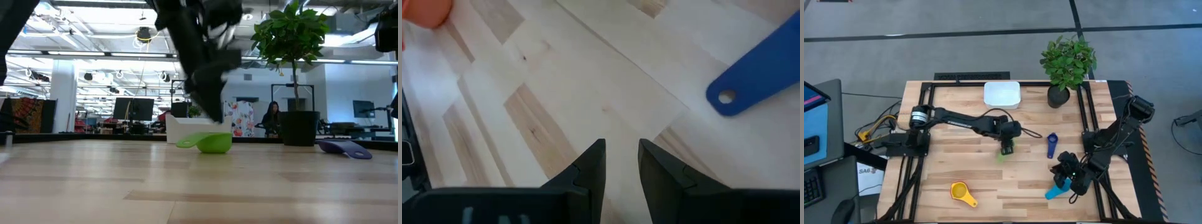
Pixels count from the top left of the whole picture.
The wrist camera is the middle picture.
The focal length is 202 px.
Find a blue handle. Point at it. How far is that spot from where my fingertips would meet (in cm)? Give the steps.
Where the fingertips would meet: at (623, 148), depth ≈ 10.9 cm
Blue handle: at (756, 74), depth ≈ 13.0 cm
Forward = object depth − fingertip depth = 13.0 − 10.9 = 2.1 cm
Right of the fingertips ≈ 8.9 cm
Down from the fingertips ≈ -4.4 cm
Total distance = √(forward² + right² + down²) = √(2.1² + 8.9² + (-4.4)²) = 10.1 cm
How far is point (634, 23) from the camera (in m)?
0.195
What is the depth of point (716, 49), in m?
0.160
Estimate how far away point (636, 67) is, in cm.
18.2
